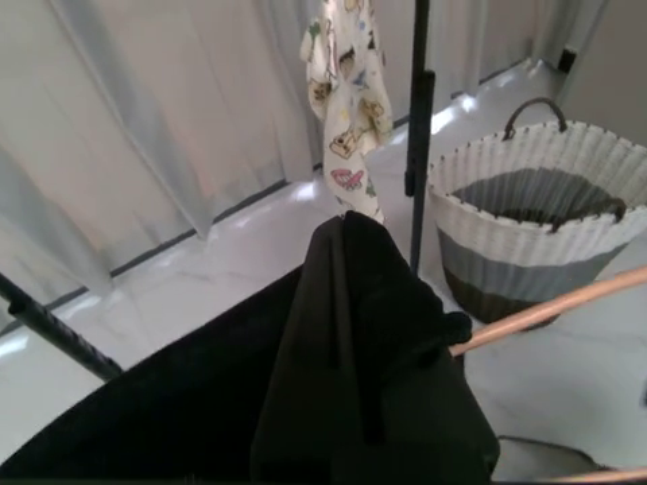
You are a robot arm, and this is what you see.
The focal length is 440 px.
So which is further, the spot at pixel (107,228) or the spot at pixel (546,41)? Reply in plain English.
Farther: the spot at pixel (546,41)
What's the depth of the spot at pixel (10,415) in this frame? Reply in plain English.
1.23 m, roughly.
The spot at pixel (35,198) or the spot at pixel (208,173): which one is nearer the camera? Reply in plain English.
The spot at pixel (35,198), it seems.
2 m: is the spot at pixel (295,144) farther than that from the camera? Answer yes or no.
no
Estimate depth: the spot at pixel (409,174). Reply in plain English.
Somewhere near 0.93 m.
